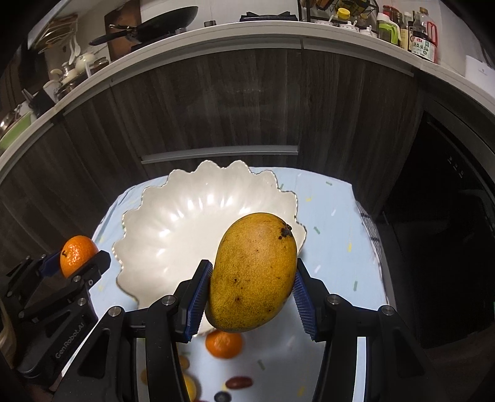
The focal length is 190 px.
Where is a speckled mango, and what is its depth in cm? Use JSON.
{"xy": [253, 275], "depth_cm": 9.0}
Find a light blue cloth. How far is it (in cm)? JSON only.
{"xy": [337, 254], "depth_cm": 26.7}
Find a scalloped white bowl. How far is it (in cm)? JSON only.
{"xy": [178, 226], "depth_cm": 32.4}
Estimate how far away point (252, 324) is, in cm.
9.1
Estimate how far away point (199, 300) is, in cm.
8.5
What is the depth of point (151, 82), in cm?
40.2
